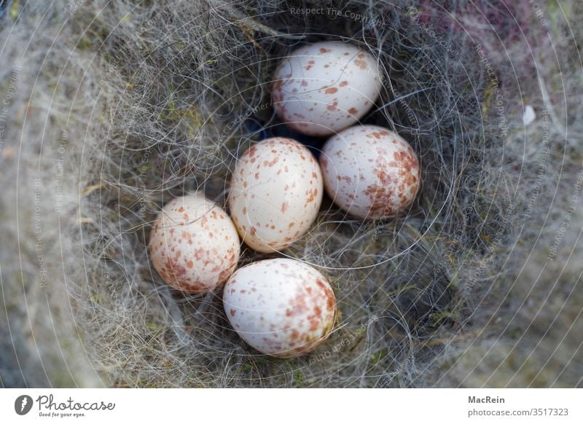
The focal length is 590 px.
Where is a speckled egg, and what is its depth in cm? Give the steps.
Pixel: (275, 194)
Endpoints: (260, 250), (289, 138)
Apparent span = sqrt((289 - 260)^2 + (250 - 138)^2) = 116 px
True span: about 1.7 cm
Depth = focal length * true span / apparent span = 590 * 1.7 / 116 = 8.6 cm
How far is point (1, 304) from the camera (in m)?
0.08
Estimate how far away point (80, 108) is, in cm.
8.3
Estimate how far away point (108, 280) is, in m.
0.09
